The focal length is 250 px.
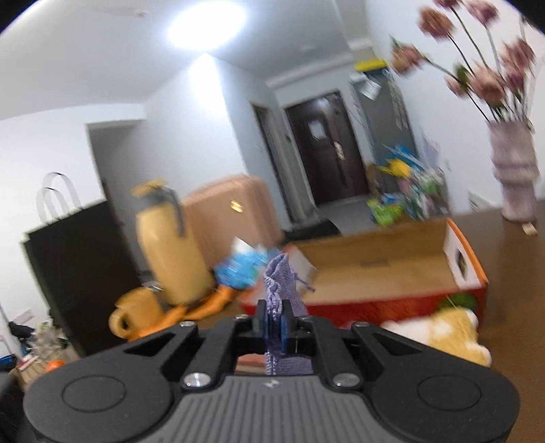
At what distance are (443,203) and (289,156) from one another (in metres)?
3.090

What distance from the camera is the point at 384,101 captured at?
2.410m

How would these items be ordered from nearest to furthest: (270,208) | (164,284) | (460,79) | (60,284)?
1. (460,79)
2. (60,284)
3. (164,284)
4. (270,208)

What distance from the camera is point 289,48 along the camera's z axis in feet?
9.510

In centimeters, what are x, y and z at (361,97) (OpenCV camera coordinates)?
(104.0, -175.7, 250.2)

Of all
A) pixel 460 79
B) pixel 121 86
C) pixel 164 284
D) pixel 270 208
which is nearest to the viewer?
pixel 460 79

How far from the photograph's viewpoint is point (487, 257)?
0.337 meters

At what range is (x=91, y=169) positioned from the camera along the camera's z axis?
2.318m

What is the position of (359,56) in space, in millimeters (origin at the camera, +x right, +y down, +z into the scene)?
(1252, -2744, 2750)

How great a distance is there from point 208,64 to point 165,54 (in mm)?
609

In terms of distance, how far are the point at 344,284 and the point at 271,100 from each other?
462.8 centimetres

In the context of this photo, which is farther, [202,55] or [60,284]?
[202,55]

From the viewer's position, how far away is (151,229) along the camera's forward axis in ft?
1.846

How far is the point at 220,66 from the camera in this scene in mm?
2680

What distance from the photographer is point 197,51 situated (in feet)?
7.492

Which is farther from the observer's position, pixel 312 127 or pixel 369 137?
pixel 312 127

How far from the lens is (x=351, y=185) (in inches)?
180.15

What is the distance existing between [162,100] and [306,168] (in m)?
2.945

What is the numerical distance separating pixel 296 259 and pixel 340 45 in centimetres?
416.5

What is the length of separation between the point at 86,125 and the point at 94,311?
10.080ft

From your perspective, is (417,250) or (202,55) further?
(202,55)

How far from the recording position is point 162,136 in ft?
10.093

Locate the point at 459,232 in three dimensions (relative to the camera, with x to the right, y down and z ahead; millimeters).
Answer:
(295, -22, 323)
